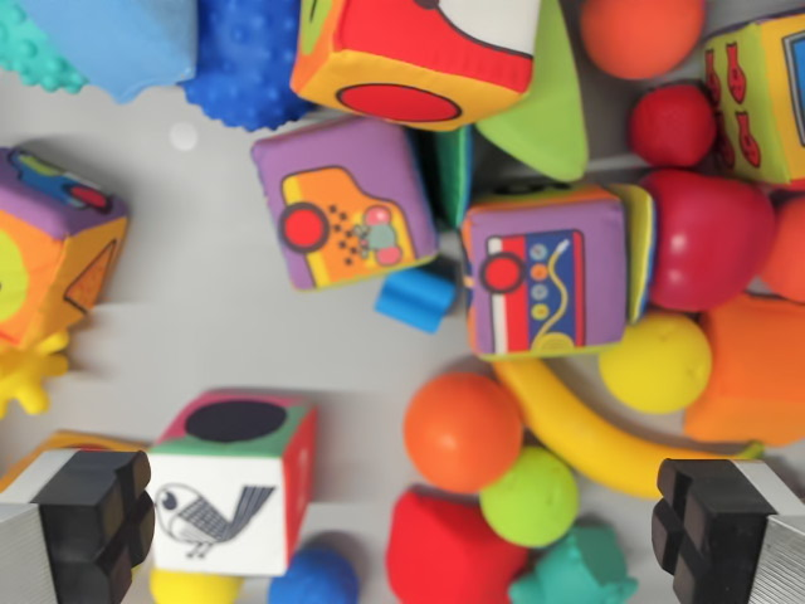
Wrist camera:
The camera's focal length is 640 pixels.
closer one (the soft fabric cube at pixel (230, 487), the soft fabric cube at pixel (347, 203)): The soft fabric cube at pixel (347, 203)
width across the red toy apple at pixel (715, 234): 6.3 centimeters
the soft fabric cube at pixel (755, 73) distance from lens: 30.9 centimeters
